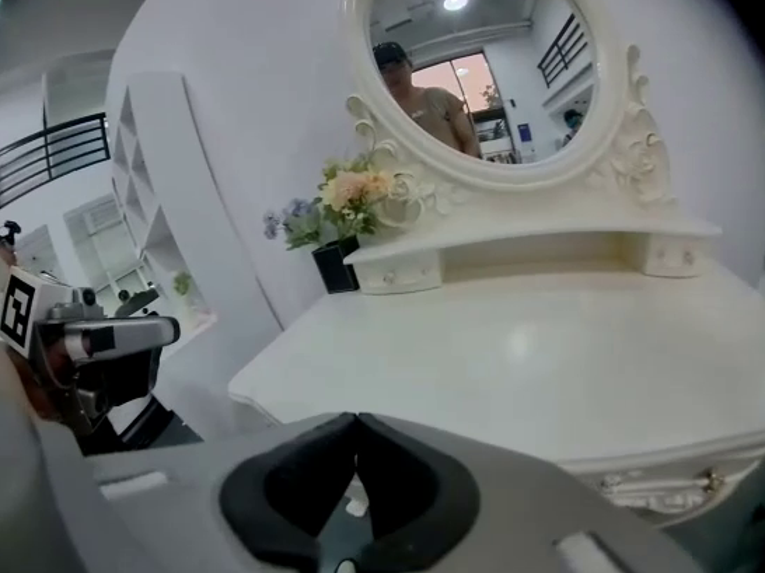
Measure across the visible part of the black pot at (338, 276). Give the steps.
Actual span ≈ 12.7 cm
Edge pixels: (335, 241), (335, 292)
Span in the image = 292 − 241 = 51 px
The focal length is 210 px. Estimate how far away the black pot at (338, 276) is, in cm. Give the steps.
Distance = focal length × actual span / span in the image = 210 × 12.7 / 51 = 52.3 cm
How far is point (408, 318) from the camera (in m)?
0.327
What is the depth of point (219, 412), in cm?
74.8
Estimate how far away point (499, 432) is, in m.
0.137
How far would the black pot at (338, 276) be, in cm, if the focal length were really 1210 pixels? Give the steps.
Distance = focal length × actual span / span in the image = 1210 × 12.7 / 51 = 301.3 cm
